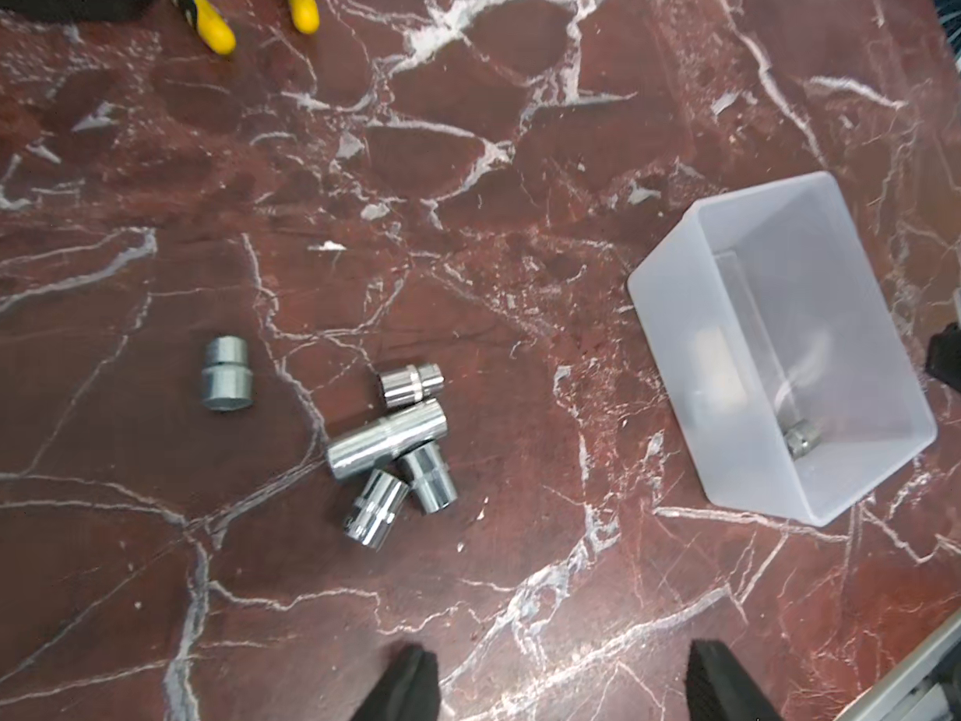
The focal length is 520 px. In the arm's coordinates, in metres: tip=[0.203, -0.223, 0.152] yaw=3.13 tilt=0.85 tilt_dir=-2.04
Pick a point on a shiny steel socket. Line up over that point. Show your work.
Shiny steel socket: at (368, 448)
Where the gripper would land: (407, 586)
Error right in the picture ≈ -0.022 m
Error up in the picture ≈ 0.050 m
Picture right, in the arm's axes = (cos(yaw), sin(yaw)) = (cos(3.13), sin(3.13)) = (-1.000, 0.012)
Picture up, in the arm's axes = (-sin(yaw), cos(yaw)) = (-0.012, -1.000)
Move = error right × picture right + error up × picture up = -0.022 × (-1.000, 0.012) + 0.050 × (-0.012, -1.000) = (0.021, -0.050) m
Target = tip + move = (0.203, -0.223) + (0.021, -0.050) = (0.224, -0.273) m
Distance to move = √(0.021² + (-0.050)²) = 0.054 m
Lined up before moving (within 0.02 m)? 0.054 ≥ 0.02, so no
